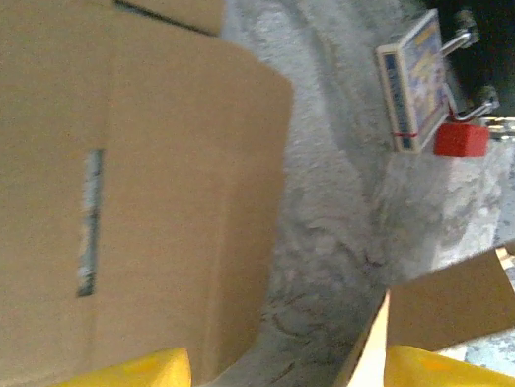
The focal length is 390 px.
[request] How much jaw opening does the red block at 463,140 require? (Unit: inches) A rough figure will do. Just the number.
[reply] 1
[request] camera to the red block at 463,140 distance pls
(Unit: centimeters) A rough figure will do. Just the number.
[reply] 35
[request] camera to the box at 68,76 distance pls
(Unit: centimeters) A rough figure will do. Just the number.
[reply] 13
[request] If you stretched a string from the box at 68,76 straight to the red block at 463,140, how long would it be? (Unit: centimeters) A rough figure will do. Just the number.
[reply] 33
